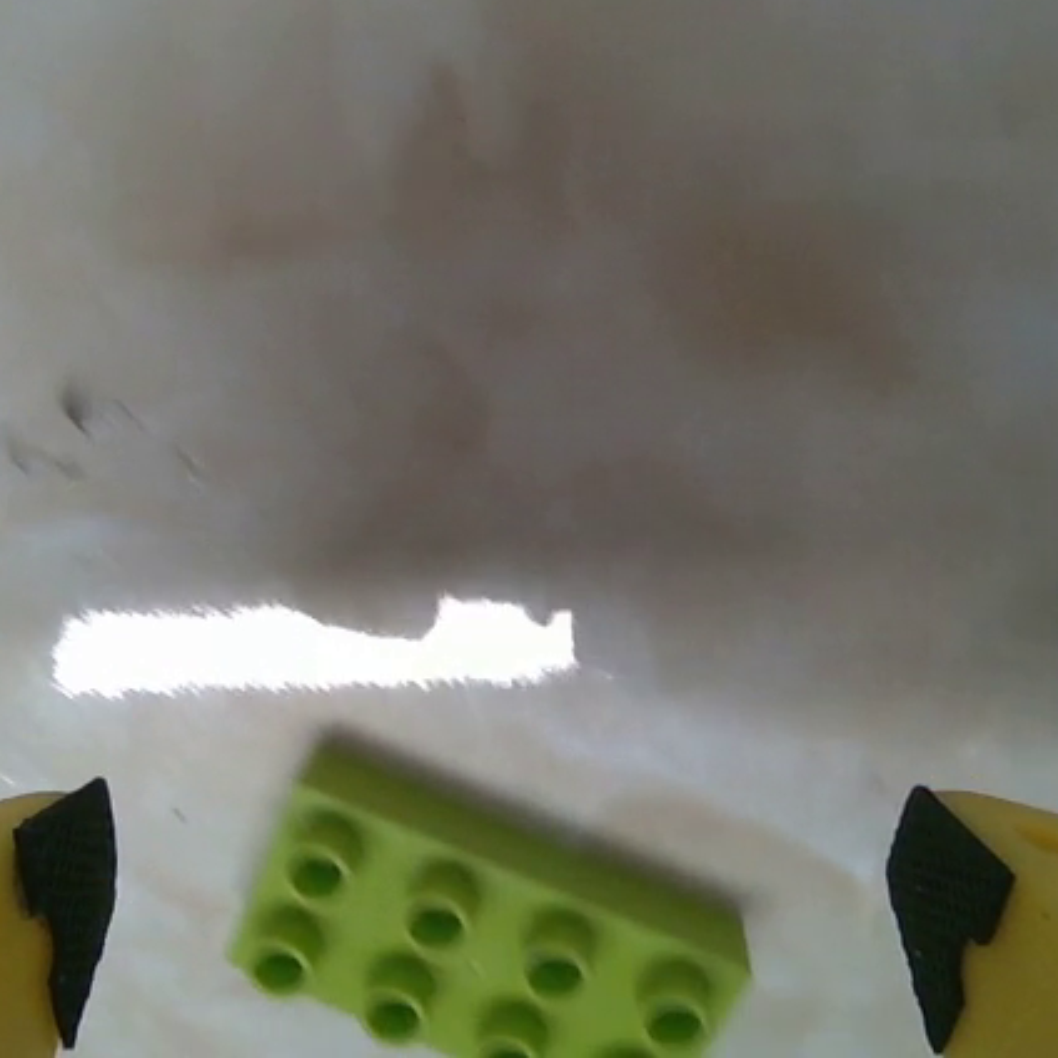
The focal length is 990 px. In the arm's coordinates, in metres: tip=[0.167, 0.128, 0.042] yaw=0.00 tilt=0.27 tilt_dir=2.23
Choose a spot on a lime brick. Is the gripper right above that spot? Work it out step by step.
Lime brick: pixel (492, 946)
Spot straight below the gripper: (540, 685)
Error right in the picture ≈ -0.006 m
Error up in the picture ≈ -0.035 m
Picture right, in the arm's axes = (cos(yaw), sin(yaw)) = (cos(0.00), sin(0.00)) = (1.000, 0.000)
Picture up, in the arm's axes = (-sin(yaw), cos(yaw)) = (0.000, 1.000)
Move = error right × picture right + error up × picture up = -0.006 × (1.000, 0.000) + (-0.035) × (0.000, 1.000) = (-0.006, -0.035) m
New position = tip + move = (0.167, 0.128) + (-0.006, -0.035) = (0.161, 0.093) m
Length of the move = √((-0.006)² + (-0.035)²) = 0.036 m
Lined up (within 0.02 m)? 0.036 ≥ 0.02, so no
